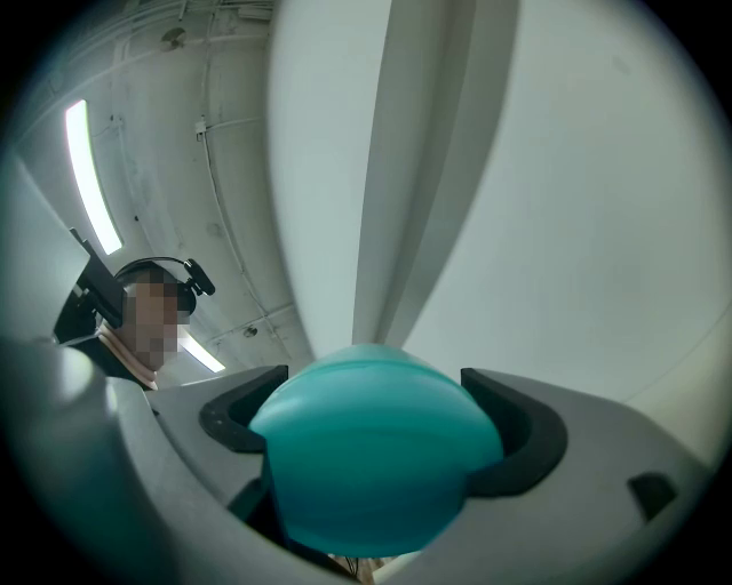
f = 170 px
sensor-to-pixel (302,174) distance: 574 mm
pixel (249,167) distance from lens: 1194 mm
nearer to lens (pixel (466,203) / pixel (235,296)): pixel (466,203)
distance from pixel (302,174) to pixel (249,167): 1243 mm
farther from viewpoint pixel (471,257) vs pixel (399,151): pixel (471,257)
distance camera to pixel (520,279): 285 mm
